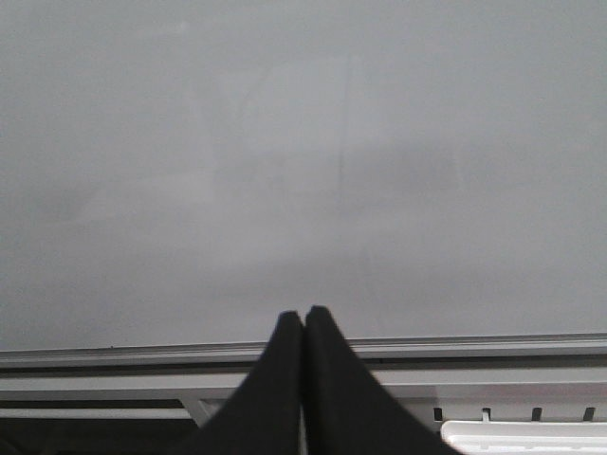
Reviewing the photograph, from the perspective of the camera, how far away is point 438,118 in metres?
0.224

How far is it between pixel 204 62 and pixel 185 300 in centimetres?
17.7

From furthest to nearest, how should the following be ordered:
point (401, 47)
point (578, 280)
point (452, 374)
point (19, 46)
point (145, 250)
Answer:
1. point (452, 374)
2. point (145, 250)
3. point (578, 280)
4. point (19, 46)
5. point (401, 47)

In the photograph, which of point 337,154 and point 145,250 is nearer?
point 337,154

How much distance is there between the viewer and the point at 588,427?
1.261ft

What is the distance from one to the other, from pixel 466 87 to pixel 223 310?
0.221m

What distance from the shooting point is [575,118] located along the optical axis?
0.217 m

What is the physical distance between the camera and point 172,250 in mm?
303

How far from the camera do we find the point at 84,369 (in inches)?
16.58

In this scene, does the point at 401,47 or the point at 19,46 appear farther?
the point at 19,46

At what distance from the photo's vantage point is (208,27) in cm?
21.2

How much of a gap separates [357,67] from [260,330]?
21.1 cm

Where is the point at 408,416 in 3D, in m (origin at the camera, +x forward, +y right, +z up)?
(0.069, 0.015, -0.030)

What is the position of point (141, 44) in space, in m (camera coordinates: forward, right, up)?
(0.220, -0.078, 0.081)

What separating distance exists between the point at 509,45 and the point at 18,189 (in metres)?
0.282

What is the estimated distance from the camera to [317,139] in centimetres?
24.0

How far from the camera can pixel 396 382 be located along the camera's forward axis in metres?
0.370

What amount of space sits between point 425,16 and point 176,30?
111 millimetres

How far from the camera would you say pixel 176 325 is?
355mm

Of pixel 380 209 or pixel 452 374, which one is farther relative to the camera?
pixel 452 374

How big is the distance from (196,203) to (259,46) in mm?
103

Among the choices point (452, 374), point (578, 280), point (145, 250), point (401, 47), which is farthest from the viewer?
point (452, 374)

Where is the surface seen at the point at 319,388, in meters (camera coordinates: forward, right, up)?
(0.079, 0.002, -0.029)
